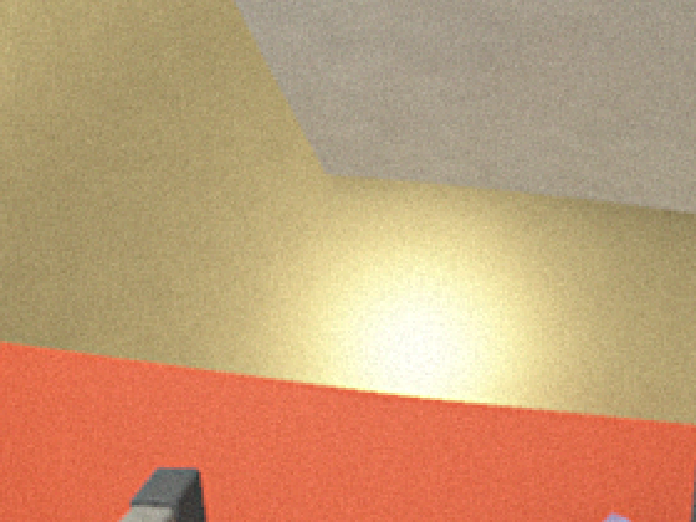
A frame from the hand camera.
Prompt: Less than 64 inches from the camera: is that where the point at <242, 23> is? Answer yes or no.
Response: yes

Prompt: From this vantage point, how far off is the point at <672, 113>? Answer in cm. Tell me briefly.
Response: From the viewpoint of this photo, the point at <672, 113> is 79.6 centimeters away.

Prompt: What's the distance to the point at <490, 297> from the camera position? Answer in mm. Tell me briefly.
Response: The distance between the lens and the point at <490, 297> is 1100 millimeters.

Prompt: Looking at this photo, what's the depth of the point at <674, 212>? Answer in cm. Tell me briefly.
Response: Looking through the camera, the point at <674, 212> is about 108.7 centimeters away.

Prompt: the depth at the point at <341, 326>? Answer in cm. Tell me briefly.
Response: The camera sees the point at <341, 326> at a depth of 112.4 centimeters.

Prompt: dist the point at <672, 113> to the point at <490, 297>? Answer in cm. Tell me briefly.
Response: The distance from the point at <672, 113> to the point at <490, 297> is 39.8 centimeters.

